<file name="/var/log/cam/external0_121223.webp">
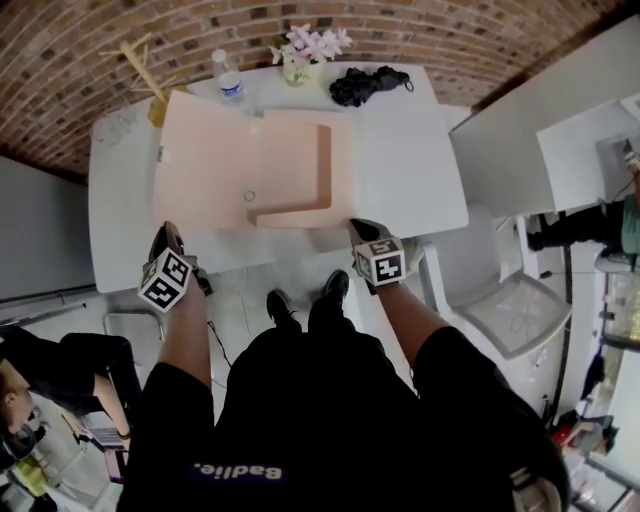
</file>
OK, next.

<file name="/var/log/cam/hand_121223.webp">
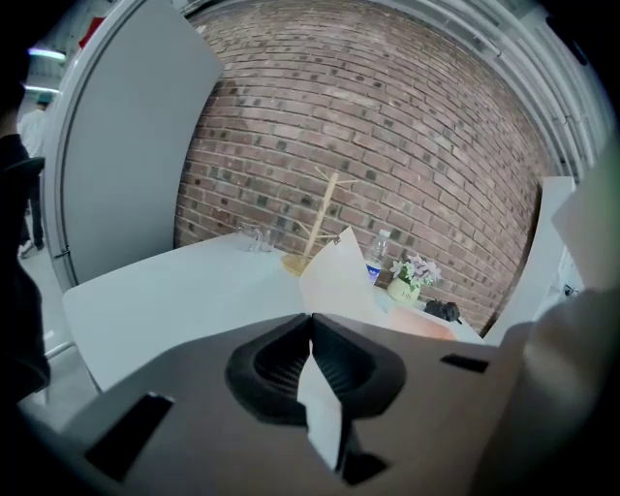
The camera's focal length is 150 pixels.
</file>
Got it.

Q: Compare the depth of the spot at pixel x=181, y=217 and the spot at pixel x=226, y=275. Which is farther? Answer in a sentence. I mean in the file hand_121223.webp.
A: The spot at pixel x=181, y=217 is deeper.
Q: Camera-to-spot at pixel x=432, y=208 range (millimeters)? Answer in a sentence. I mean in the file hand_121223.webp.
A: The camera is 492mm from the spot at pixel x=432, y=208.
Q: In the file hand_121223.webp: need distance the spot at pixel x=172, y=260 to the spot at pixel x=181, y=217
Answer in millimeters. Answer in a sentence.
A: My estimate is 500mm.
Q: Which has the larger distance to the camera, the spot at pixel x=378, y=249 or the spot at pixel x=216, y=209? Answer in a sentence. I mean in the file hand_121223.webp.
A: My answer is the spot at pixel x=216, y=209.
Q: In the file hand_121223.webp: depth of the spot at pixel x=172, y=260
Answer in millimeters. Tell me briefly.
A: Looks like 290mm.
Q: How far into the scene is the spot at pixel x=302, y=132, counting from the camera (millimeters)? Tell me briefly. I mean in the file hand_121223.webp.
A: 480mm.
